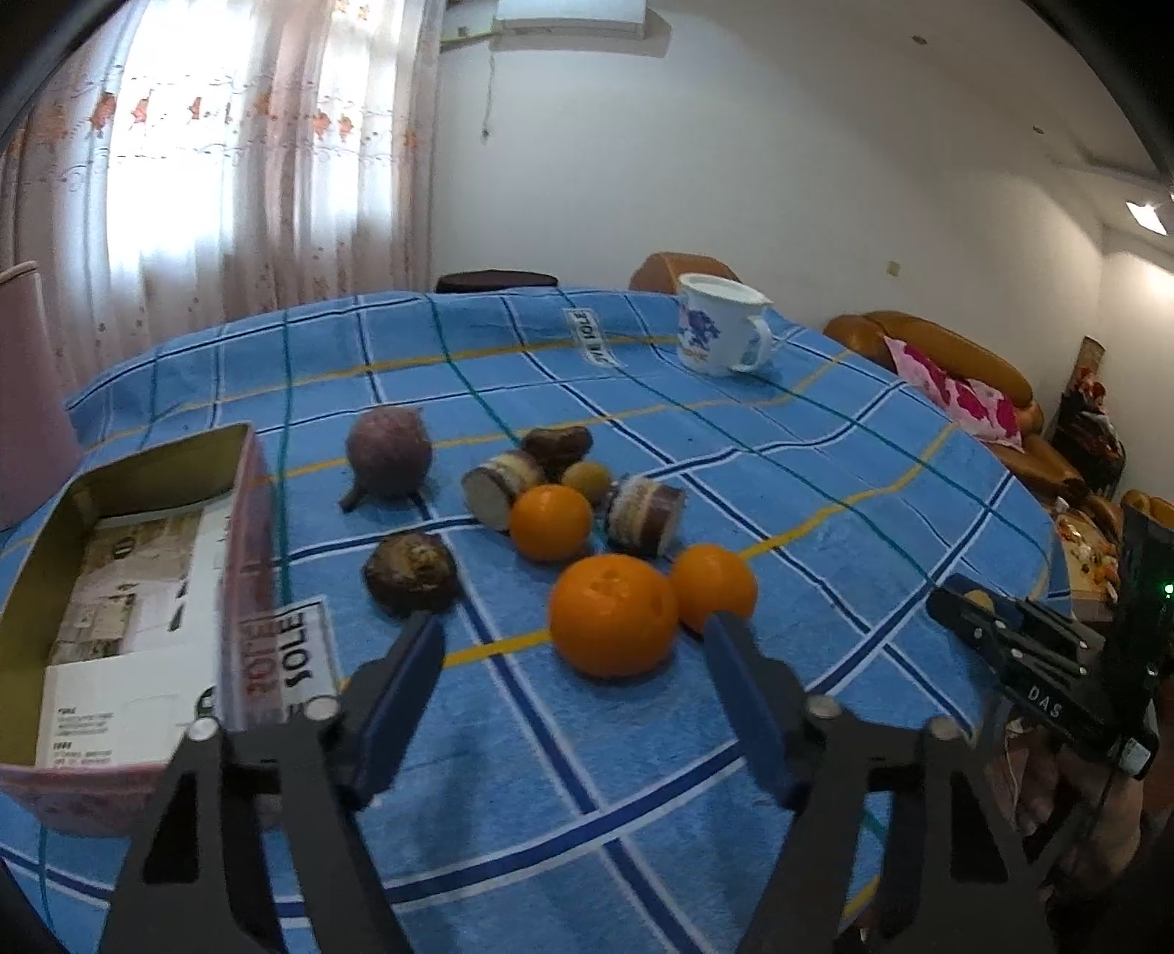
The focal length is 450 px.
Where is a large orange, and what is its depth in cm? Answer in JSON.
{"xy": [613, 610], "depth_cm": 14.3}
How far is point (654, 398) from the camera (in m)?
0.38
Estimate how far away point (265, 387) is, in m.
0.33
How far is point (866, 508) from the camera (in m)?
0.25
